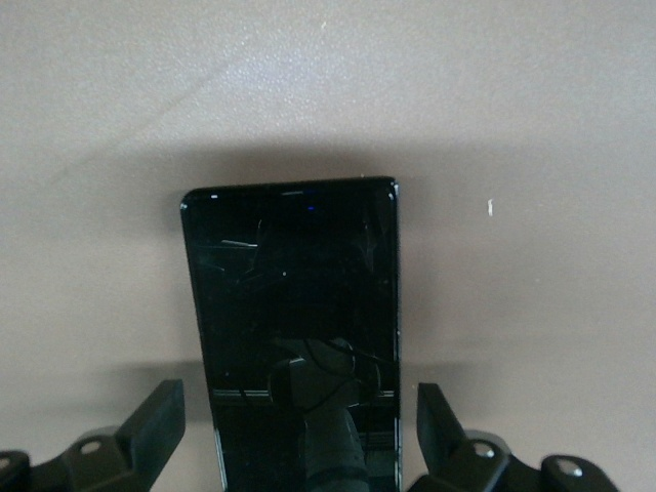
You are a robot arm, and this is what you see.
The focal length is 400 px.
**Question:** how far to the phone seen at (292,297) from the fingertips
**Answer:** Roughly 55 mm.

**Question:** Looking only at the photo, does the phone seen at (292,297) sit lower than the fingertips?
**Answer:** No.

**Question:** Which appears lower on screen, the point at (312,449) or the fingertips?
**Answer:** The point at (312,449).

